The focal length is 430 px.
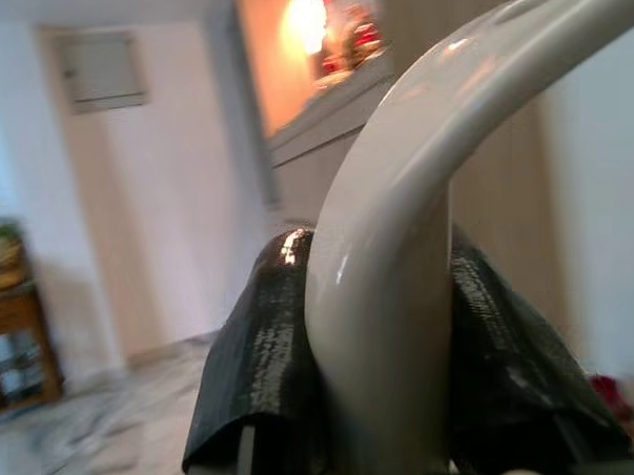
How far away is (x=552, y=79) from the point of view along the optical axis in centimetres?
6.4

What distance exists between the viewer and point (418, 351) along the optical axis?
0.058 metres

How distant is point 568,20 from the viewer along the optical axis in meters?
0.062

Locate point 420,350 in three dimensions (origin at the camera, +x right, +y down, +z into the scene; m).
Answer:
(0.014, 0.015, 0.058)

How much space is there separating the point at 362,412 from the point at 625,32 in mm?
67

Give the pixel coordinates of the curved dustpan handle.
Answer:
(415, 199)

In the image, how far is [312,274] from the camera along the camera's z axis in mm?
61

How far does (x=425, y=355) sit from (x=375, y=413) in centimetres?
1.1

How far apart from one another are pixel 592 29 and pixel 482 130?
0.020 m

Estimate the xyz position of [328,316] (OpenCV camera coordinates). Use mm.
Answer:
(2, 11, 58)

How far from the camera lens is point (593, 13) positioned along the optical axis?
61mm

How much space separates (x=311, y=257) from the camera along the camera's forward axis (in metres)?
0.063

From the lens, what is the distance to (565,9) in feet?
0.204

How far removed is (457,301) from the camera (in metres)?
0.064
